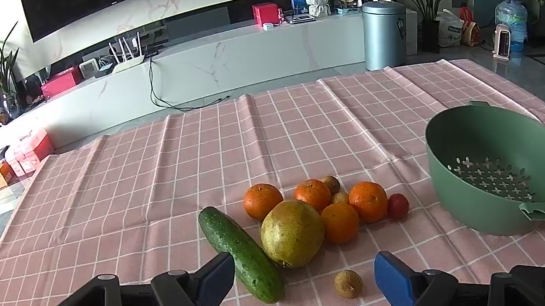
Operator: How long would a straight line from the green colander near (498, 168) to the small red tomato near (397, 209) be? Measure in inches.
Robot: Just about 7.4 inches.
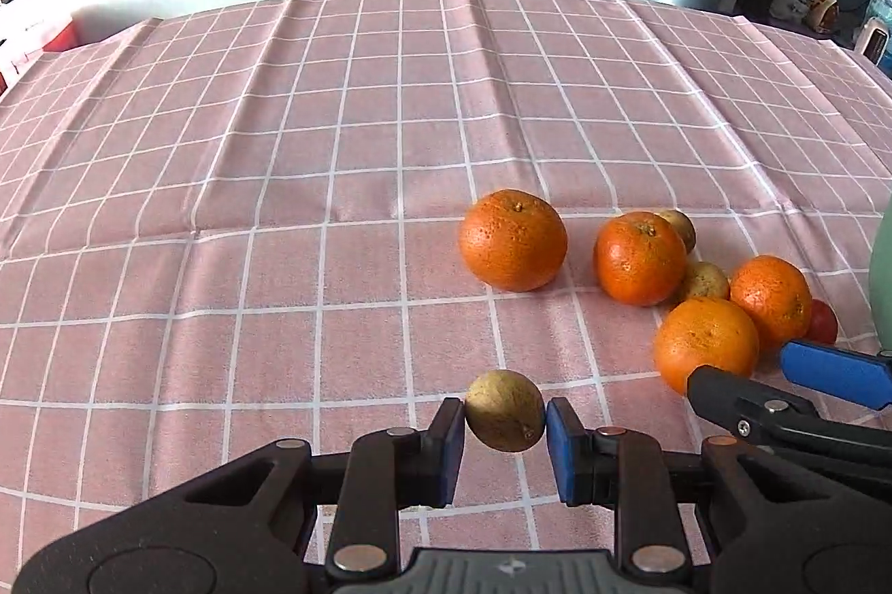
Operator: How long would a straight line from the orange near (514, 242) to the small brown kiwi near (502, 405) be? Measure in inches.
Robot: Just about 3.4 inches.
